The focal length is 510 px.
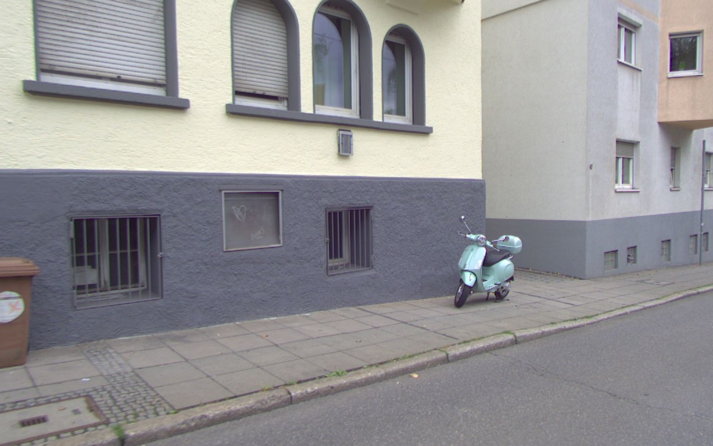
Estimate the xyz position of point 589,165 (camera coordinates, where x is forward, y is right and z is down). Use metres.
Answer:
(12.57, 5.68, -1.36)

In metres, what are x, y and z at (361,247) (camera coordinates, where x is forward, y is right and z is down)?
(8.18, 0.07, 0.38)

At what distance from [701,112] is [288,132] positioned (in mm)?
14011

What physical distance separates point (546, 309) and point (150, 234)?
20.6 feet

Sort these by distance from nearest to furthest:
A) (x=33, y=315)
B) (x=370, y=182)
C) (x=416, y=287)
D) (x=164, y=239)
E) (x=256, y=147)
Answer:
1. (x=33, y=315)
2. (x=164, y=239)
3. (x=256, y=147)
4. (x=370, y=182)
5. (x=416, y=287)

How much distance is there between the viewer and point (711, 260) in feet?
61.8

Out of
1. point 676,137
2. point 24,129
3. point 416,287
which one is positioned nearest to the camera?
point 24,129

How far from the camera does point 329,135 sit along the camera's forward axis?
7.38 meters

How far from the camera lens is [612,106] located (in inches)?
524

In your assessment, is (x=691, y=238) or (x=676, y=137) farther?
(x=691, y=238)

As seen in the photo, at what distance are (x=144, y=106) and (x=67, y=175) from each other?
112cm

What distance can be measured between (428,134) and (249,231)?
3793 millimetres

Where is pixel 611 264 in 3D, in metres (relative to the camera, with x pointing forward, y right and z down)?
(13.84, 6.86, 1.08)

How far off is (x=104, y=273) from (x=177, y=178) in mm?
1300

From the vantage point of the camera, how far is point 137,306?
217 inches

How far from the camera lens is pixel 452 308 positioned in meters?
8.01

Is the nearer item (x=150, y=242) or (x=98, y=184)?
(x=98, y=184)

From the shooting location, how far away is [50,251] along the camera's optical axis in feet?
16.3

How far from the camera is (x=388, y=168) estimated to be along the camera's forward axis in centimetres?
821

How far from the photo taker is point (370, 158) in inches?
313

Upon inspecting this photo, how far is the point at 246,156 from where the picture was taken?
6521 millimetres

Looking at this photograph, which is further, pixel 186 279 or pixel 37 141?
pixel 186 279

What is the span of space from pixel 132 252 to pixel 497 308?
18.2 ft
